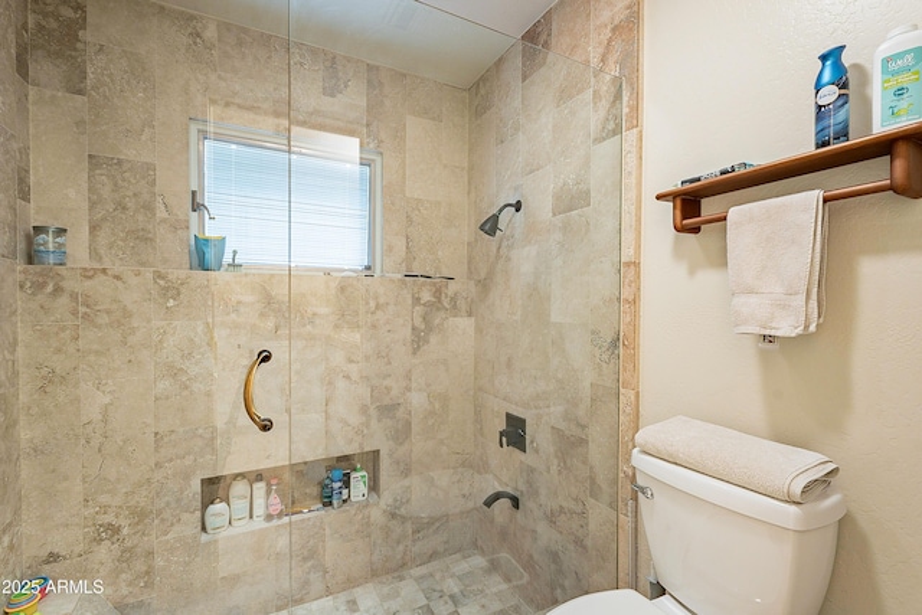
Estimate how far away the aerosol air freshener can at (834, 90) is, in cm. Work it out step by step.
Edge pixels: (832, 47), (831, 145)
Real size ≈ 19.6 cm
Apparent size = √((832 − 831)² + (145 − 47)²) = 98 px
Focal length ≈ 390 px
Depth = focal length × real size / apparent size = 390 × 19.6 / 98 = 78.0 cm
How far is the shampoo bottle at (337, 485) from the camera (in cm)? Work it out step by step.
Edge pixels: (336, 467), (336, 508)
Real size ≈ 14.3 cm
Apparent size = 508 − 467 = 41 px
Depth = focal length × real size / apparent size = 390 × 14.3 / 41 = 136.0 cm
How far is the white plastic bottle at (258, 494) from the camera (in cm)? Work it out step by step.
Edge pixels: (259, 473), (259, 521)
Real size ≈ 20.7 cm
Apparent size = 521 − 473 = 48 px
Depth = focal length × real size / apparent size = 390 × 20.7 / 48 = 168.2 cm
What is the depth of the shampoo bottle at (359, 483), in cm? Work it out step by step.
Edge pixels: (358, 464), (357, 502)
Real size ≈ 13.2 cm
Apparent size = √((358 − 357)² + (502 − 464)²) = 38 px
Depth = focal length × real size / apparent size = 390 × 13.2 / 38 = 135.5 cm
